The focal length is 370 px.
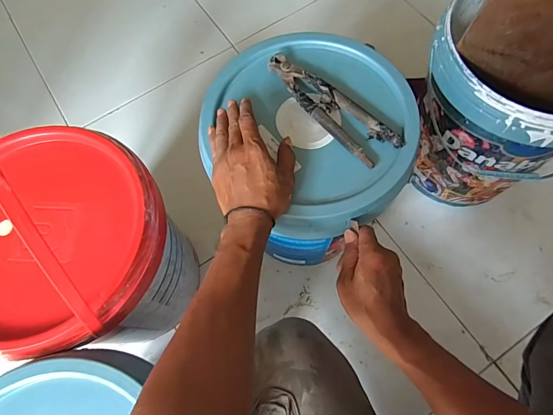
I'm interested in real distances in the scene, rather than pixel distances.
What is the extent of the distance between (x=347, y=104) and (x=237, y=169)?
0.189m

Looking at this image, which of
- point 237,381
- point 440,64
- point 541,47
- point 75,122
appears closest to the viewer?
point 237,381

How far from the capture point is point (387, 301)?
0.420 metres

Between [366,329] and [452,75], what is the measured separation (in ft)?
1.299

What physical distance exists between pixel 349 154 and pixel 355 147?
0.016 metres

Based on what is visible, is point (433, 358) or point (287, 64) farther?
point (287, 64)

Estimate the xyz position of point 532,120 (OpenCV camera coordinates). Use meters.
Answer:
(0.352, -0.119, 0.511)

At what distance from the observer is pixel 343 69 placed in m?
0.552

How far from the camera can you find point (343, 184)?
497mm

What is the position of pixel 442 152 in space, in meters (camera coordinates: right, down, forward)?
(0.315, -0.105, 0.706)

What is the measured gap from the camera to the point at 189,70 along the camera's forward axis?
3.303 ft

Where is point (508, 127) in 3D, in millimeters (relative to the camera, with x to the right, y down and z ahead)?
(333, -115, 534)

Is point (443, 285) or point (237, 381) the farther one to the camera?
point (443, 285)

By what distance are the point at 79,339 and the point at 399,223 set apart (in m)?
0.664

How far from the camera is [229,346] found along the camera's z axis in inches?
12.52

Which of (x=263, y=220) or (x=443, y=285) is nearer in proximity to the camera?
(x=263, y=220)

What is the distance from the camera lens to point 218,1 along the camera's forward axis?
1136 millimetres

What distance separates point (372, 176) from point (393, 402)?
47.2 cm

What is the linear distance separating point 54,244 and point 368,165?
416 mm

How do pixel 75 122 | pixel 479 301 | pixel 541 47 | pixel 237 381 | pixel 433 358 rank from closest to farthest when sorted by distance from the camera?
1. pixel 237 381
2. pixel 433 358
3. pixel 541 47
4. pixel 479 301
5. pixel 75 122

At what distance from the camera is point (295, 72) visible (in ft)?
1.764

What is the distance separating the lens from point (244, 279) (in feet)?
1.217

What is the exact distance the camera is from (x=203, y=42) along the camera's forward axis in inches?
41.18
